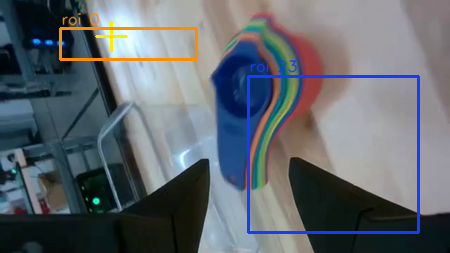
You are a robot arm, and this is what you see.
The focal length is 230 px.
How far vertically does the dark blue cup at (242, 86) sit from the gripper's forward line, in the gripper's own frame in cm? up by 2.5
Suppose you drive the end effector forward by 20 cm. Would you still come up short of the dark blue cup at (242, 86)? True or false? False
